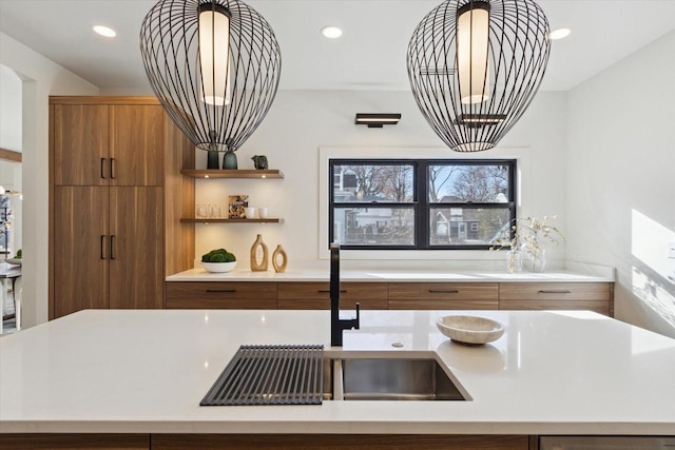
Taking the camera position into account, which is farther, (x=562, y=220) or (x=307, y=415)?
(x=562, y=220)

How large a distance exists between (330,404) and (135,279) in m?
2.46

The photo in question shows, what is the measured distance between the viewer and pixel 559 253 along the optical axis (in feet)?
11.3

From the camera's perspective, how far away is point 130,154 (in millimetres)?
2812

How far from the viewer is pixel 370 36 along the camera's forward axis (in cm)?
246

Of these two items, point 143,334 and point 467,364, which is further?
point 143,334

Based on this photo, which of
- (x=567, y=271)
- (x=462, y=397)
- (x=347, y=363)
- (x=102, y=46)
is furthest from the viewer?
(x=567, y=271)

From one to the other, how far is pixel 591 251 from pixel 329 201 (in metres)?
2.31

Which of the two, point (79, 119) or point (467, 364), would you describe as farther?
point (79, 119)

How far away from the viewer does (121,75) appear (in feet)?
10.3

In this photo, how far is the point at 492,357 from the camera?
1219 mm

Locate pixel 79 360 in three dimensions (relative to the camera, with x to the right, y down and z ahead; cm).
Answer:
(-81, 43, 115)

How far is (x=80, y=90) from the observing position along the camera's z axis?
3172 millimetres

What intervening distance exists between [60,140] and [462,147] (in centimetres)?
302

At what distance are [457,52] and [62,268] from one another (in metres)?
3.14

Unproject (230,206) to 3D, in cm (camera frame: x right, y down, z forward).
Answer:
(-100, -18, 340)

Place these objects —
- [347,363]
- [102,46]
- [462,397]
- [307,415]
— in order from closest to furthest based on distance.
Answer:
[307,415] → [462,397] → [347,363] → [102,46]

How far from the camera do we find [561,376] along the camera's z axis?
106 centimetres

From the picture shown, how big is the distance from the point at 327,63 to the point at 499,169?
6.31 feet

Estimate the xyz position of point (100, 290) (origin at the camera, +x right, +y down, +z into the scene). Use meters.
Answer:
(-1.83, 0.51, 2.83)

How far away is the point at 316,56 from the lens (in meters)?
2.75

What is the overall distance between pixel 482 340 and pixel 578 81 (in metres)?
3.00

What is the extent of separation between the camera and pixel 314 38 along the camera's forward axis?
2.49 m
